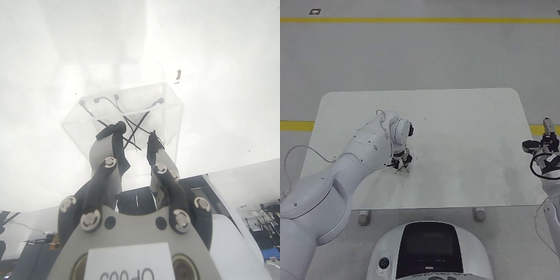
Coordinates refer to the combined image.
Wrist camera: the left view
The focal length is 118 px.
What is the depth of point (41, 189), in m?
0.247
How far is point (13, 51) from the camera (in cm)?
9.4
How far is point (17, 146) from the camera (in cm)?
16.3
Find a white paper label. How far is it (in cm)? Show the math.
Pixel: (128, 261)
Opposite edges: (86, 261), (171, 261)
Size in the image = 171 − 86 = 85 px
Physical size ≈ 3.3 cm
Distance = focal length × physical size / size in the image = 118 × 3.3 / 85 = 4.6 cm
